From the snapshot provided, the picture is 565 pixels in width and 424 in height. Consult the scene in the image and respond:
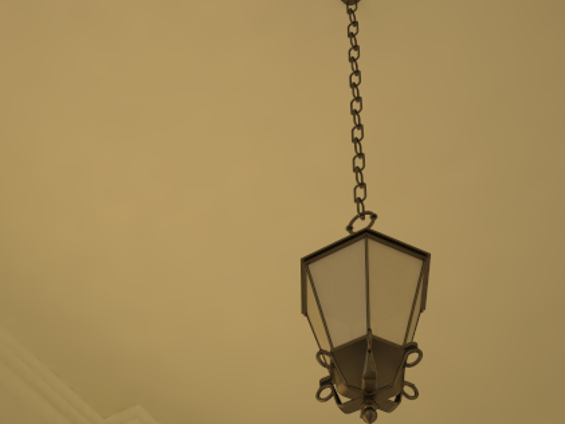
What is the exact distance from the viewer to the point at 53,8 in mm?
5789

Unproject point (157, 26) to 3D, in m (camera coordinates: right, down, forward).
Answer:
(-0.59, -0.85, 5.85)

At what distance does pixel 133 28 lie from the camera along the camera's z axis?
5.86 meters

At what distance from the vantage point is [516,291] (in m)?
6.92

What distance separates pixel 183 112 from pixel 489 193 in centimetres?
165

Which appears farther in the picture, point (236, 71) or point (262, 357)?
point (262, 357)

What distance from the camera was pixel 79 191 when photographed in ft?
21.2

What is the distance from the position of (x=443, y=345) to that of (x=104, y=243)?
211 cm

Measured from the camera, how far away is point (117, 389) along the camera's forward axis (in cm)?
744

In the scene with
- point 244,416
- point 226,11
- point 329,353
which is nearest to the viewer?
point 329,353

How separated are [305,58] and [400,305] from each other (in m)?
2.19

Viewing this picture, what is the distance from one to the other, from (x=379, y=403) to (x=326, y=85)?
249cm

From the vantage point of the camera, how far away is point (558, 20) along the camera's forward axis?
588 cm

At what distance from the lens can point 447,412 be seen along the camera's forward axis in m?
7.56

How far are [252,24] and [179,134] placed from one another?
70 cm

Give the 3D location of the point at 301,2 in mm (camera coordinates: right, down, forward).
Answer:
(68, -920, 5798)

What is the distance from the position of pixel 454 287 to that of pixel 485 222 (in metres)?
0.48

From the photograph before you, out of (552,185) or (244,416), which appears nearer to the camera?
(552,185)

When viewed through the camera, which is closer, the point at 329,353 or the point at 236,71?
the point at 329,353

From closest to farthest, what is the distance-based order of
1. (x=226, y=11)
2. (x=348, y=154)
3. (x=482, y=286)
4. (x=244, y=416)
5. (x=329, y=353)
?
(x=329, y=353)
(x=226, y=11)
(x=348, y=154)
(x=482, y=286)
(x=244, y=416)

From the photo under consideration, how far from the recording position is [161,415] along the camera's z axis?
759cm

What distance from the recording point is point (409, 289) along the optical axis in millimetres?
4114

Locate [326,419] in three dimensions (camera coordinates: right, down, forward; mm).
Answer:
(303, 1308, 7610)
